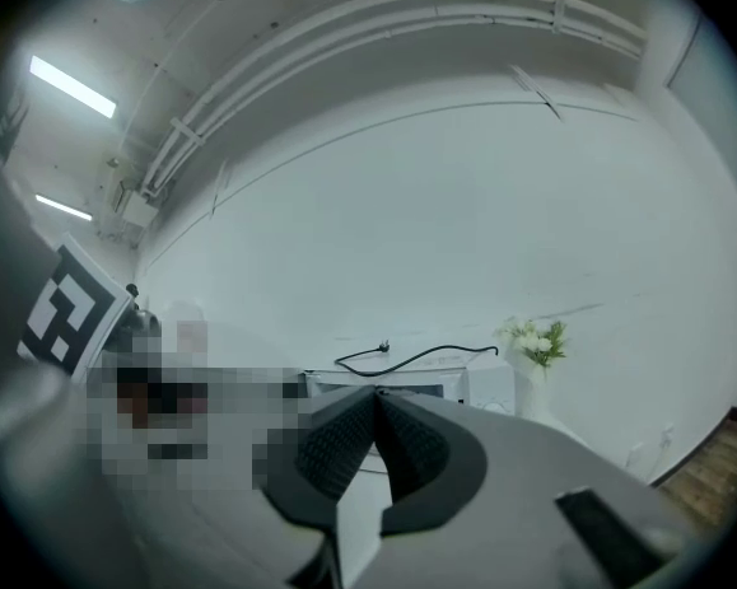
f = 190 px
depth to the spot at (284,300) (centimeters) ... 94
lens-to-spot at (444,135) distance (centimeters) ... 77
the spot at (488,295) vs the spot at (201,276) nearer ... spot at (488,295)
